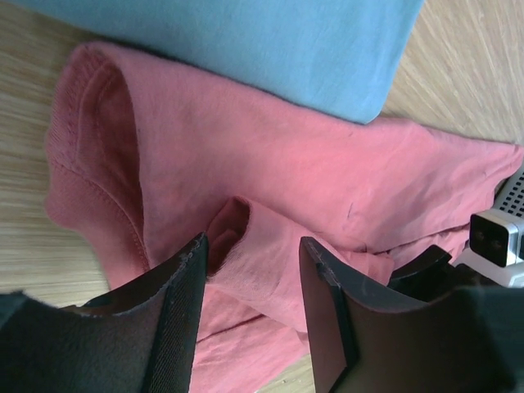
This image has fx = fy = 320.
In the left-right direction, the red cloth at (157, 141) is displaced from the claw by 3.0 cm to the left.
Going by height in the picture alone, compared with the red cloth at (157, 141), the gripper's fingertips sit lower.
